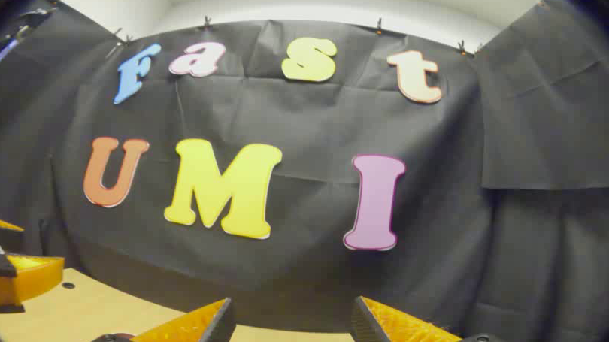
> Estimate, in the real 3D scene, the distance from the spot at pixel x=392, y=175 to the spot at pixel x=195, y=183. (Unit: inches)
23.8 in
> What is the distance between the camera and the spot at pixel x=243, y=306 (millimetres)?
609 mm
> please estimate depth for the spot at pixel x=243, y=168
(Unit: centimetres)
71.9 cm
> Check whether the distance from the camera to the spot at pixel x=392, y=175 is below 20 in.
nope
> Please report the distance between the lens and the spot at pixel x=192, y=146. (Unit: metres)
0.730 m
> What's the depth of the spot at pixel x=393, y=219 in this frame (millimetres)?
644 mm
